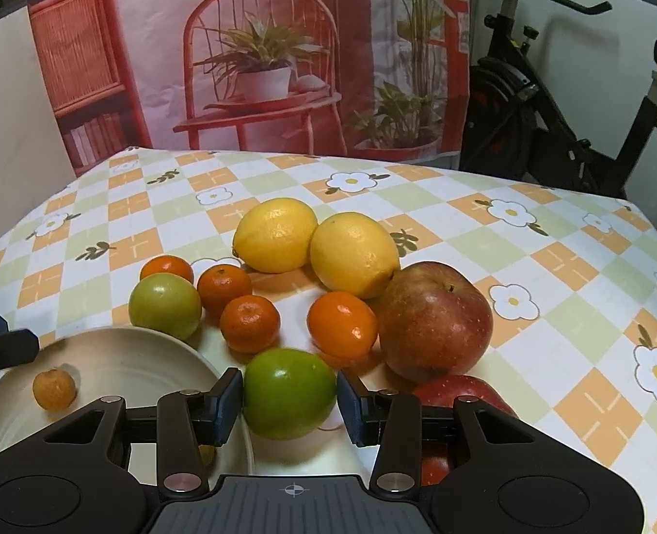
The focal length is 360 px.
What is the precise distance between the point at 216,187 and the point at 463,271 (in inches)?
11.51

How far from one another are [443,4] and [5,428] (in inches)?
52.85

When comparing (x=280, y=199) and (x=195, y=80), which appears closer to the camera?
(x=280, y=199)

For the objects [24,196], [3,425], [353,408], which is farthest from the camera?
[24,196]

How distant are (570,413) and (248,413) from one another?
0.610ft

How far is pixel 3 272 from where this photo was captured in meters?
0.302

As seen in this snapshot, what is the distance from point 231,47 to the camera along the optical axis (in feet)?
2.451

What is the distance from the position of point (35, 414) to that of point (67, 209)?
1.158 ft

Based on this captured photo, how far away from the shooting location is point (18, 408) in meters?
0.161

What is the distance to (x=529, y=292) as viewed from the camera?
25.4 cm

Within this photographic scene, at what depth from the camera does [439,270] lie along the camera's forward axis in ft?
0.623

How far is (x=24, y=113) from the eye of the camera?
76.2cm

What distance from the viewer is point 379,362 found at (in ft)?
0.691

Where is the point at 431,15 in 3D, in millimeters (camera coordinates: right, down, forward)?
(344, -788, 900)

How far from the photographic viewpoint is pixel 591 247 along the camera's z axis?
0.985 feet

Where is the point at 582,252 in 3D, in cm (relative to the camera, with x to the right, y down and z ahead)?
(25.2, -1.9, 29.4)

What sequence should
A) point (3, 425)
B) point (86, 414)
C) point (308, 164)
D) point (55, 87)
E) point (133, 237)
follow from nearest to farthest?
1. point (86, 414)
2. point (3, 425)
3. point (133, 237)
4. point (308, 164)
5. point (55, 87)

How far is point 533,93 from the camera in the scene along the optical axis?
3.133ft

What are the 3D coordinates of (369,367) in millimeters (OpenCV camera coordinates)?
(25, 59, 208)

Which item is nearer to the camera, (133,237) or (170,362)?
(170,362)

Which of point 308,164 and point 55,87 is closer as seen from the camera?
point 308,164

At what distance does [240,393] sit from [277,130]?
0.914 metres

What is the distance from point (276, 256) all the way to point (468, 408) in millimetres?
191
